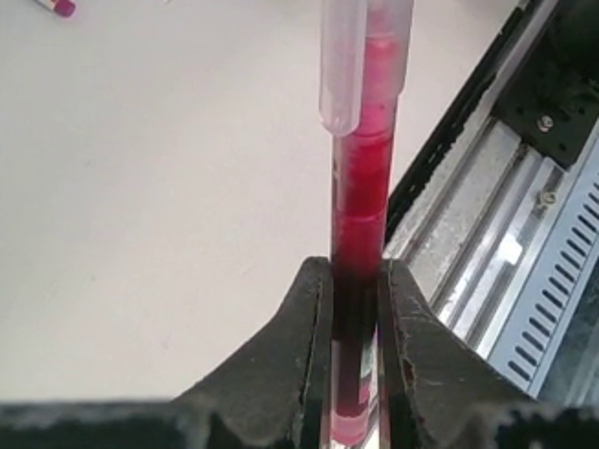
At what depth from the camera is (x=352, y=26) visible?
0.102m

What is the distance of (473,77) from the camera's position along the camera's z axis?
49.1cm

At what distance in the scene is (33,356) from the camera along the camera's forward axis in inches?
13.50

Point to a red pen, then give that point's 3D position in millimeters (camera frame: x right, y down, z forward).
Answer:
(358, 200), at (10, -4, 123)

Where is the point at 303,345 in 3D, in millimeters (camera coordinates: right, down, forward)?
(1, 16, 97)

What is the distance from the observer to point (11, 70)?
0.379 m

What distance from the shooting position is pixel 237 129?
41.4 centimetres

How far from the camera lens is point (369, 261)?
131 millimetres

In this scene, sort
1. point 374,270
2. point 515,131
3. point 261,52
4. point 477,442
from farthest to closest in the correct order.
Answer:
1. point 515,131
2. point 261,52
3. point 374,270
4. point 477,442

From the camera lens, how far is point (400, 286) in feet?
0.400

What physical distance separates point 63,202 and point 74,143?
1.28 inches

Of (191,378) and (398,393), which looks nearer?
(398,393)

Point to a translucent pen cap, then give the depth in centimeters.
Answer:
(365, 54), 10.5 centimeters

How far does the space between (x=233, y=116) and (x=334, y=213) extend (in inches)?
11.69

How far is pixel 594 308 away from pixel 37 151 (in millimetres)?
353

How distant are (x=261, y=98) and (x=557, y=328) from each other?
0.236m

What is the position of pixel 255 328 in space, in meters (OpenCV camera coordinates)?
(-0.022, 0.055, 0.383)

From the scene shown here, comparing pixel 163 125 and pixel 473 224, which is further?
pixel 473 224

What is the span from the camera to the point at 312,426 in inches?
3.58
